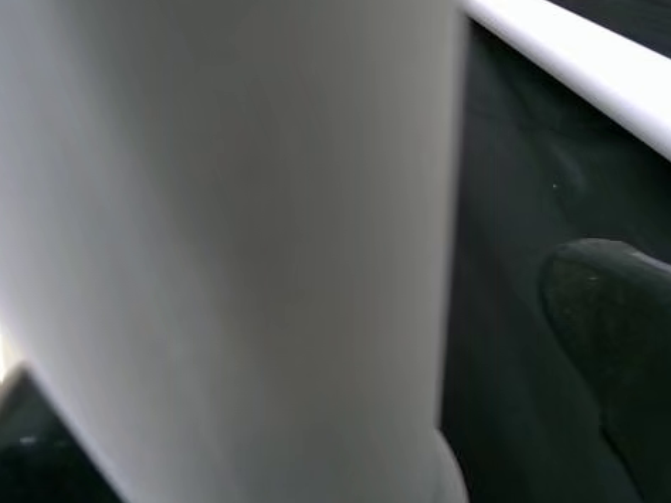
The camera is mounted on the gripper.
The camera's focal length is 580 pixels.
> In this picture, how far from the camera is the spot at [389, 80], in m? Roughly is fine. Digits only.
0.05
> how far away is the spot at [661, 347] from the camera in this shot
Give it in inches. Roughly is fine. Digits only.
3
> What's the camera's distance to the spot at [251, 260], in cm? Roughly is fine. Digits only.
5
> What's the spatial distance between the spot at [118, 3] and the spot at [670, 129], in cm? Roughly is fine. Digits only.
28
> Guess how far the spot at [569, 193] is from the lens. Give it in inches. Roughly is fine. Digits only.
11
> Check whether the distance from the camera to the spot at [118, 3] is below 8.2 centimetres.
yes
